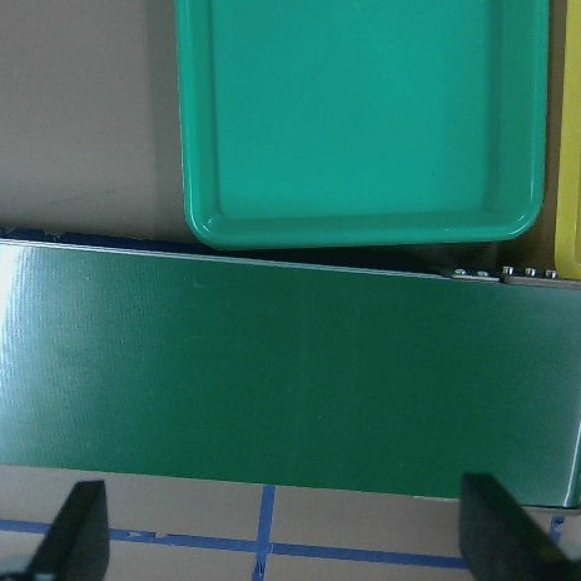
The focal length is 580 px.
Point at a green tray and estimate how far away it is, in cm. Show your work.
Location: (361, 112)
Opposite edges: (182, 113), (545, 113)
Apparent span = 545 - 182 = 363 px
Real span ~ 24.9 cm
Depth = focal length * real span / apparent span = 580 * 24.9 / 363 = 39.8 cm
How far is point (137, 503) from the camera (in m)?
0.471
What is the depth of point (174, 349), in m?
0.382
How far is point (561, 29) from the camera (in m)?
0.392
